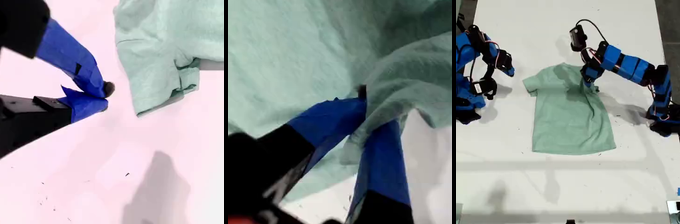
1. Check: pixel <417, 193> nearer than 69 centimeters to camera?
Yep
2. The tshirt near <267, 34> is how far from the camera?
Approximately 25.4 centimeters
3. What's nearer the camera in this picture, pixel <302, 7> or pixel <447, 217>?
Pixel <302, 7>
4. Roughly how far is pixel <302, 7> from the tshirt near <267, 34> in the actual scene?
Approximately 4.3 centimeters
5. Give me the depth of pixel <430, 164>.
Approximately 25.5 centimeters
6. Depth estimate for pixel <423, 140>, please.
Approximately 24.5 centimeters
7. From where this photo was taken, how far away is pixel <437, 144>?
Approximately 24.1 centimeters
